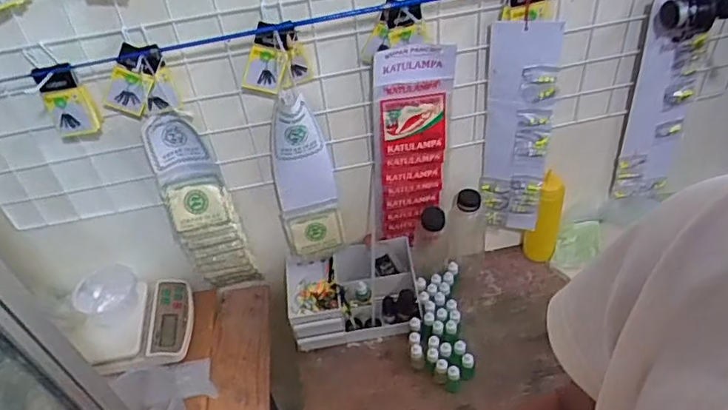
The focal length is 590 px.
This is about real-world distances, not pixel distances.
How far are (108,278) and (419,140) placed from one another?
566 mm

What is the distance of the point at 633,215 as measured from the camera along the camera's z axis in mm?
1084

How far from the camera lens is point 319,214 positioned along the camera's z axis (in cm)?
97.7

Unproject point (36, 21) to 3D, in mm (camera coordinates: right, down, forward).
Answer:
(-392, -219, 707)

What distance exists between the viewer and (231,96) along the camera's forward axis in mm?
818

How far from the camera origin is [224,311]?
1.00m

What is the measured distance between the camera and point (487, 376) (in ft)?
3.11

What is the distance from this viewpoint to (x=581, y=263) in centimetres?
108.2

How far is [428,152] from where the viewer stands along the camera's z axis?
2.974 feet

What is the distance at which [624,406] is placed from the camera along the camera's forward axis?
1.118 feet

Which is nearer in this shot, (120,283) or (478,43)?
(478,43)

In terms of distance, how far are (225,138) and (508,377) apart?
22.85 inches

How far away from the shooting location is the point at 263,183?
0.93m

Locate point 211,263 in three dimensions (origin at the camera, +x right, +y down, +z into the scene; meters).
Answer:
(-0.253, 0.098, 0.985)

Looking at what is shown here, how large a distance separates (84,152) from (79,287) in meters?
0.27

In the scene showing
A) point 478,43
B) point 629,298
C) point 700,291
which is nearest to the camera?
point 700,291

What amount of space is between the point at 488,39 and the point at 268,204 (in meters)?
0.42

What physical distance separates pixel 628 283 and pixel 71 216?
0.83 m

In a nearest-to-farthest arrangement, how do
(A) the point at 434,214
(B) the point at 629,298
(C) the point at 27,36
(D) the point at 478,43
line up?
(B) the point at 629,298, (C) the point at 27,36, (D) the point at 478,43, (A) the point at 434,214

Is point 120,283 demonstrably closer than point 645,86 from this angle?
No

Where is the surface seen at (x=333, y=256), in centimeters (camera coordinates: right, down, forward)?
(-5.5, 9.3, 106.4)

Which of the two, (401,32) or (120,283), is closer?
(401,32)

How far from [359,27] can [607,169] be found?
53.7 centimetres
